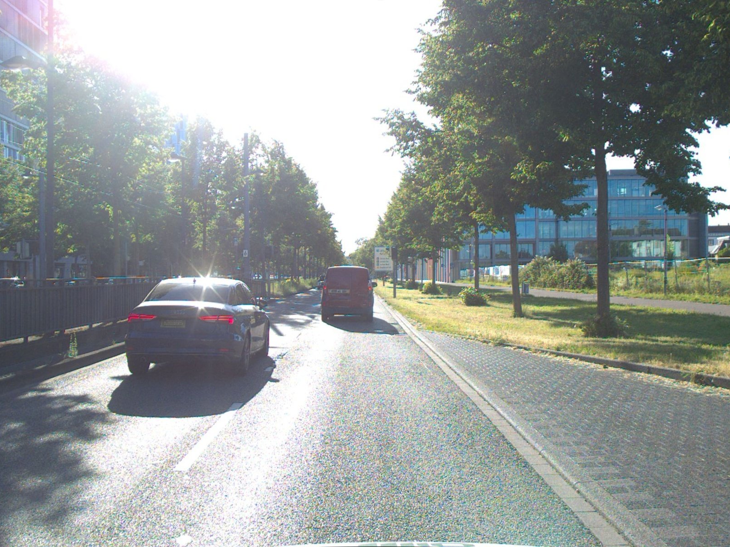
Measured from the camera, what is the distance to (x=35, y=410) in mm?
8375

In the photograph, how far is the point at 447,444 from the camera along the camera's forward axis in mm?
6821

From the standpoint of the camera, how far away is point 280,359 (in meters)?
13.8

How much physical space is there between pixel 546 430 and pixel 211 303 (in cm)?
509

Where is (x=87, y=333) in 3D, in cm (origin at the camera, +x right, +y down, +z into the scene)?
(-526, 109, 1407)

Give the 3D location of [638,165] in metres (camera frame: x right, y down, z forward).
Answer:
(6.89, -2.59, 18.40)

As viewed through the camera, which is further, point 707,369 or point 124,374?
point 124,374

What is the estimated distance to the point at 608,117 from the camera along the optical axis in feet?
57.7

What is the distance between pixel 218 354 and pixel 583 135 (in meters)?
10.0

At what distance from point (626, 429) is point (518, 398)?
2.00 meters

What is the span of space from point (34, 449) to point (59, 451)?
0.22 meters

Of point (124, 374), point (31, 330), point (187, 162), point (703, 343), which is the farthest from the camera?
point (187, 162)

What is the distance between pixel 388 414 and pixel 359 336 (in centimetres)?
1112

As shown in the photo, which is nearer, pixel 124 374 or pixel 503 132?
pixel 124 374

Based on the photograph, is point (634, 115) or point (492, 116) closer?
point (634, 115)

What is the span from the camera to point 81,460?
622cm

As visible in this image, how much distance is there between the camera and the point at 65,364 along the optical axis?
11.4m

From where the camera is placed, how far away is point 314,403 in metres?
9.08

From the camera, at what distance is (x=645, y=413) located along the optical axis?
308 inches

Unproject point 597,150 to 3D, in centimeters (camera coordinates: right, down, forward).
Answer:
(570, -288, 1794)

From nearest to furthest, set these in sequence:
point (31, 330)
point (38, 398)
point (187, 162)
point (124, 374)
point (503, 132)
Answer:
point (38, 398)
point (124, 374)
point (31, 330)
point (503, 132)
point (187, 162)

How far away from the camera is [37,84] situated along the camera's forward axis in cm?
1676

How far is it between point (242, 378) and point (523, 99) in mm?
9971
